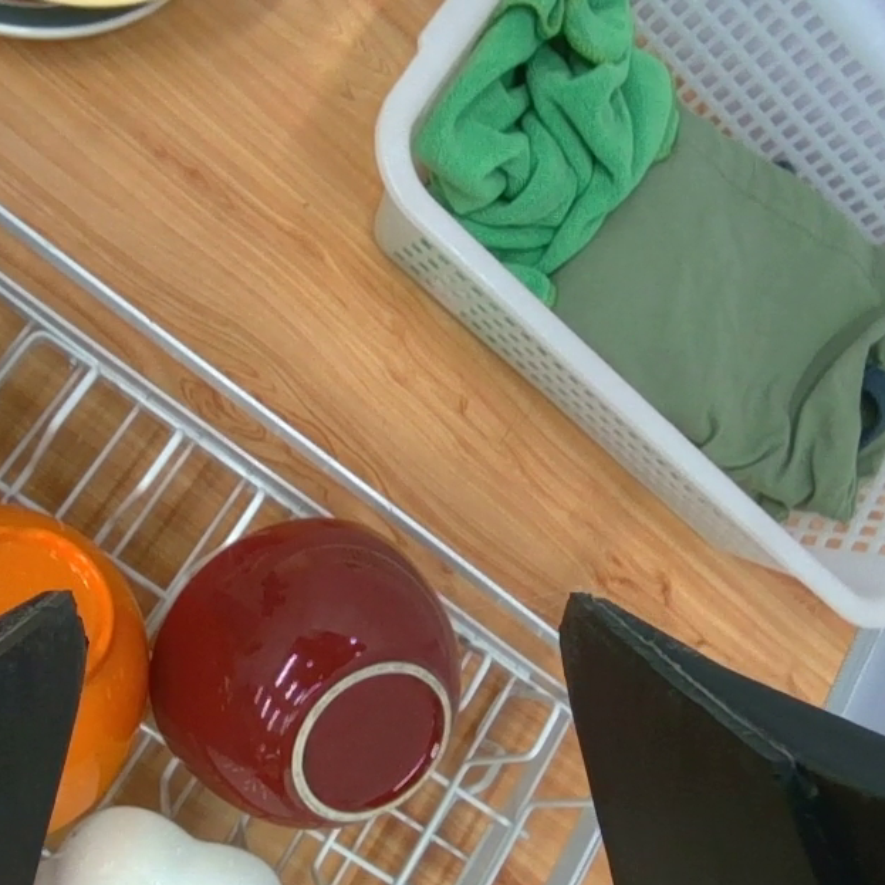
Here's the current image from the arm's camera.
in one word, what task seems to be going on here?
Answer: tidying
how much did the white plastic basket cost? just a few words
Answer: can't tell from a photo
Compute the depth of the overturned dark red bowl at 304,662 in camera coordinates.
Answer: The z-distance from the camera to the overturned dark red bowl at 304,662 is 0.296 m.
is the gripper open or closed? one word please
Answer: open
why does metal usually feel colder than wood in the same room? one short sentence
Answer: metal conducts heat away from your skin faster than wood does.
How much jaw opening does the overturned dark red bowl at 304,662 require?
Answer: The real width of the overturned dark red bowl at 304,662 is roughly 0.107 m.
